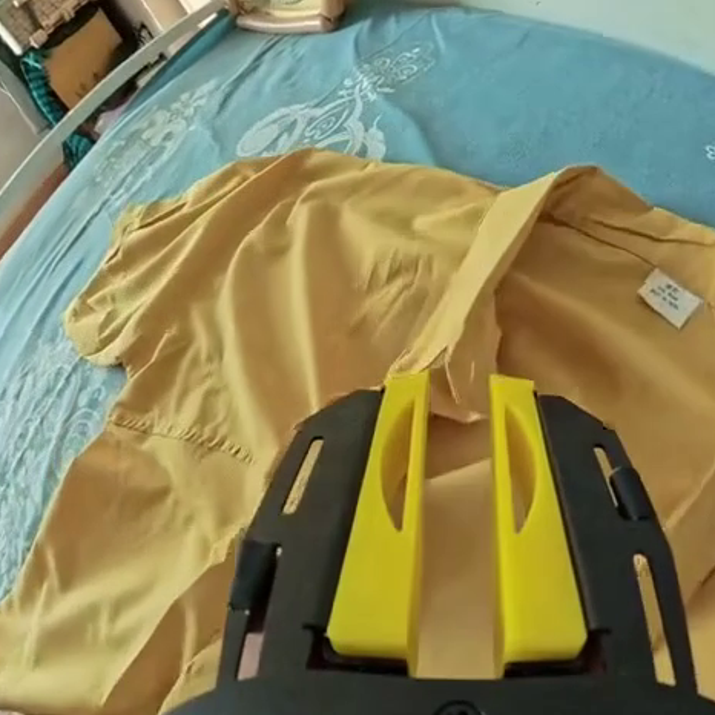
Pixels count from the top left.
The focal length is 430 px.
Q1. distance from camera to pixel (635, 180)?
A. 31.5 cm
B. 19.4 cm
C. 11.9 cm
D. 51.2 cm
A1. A

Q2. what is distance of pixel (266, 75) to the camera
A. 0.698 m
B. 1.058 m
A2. A

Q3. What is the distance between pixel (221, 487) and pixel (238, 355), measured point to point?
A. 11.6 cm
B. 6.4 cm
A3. A

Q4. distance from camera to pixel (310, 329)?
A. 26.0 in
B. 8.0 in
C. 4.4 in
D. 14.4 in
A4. D

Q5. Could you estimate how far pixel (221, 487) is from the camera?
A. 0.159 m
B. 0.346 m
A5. B

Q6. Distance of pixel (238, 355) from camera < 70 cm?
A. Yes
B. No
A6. A

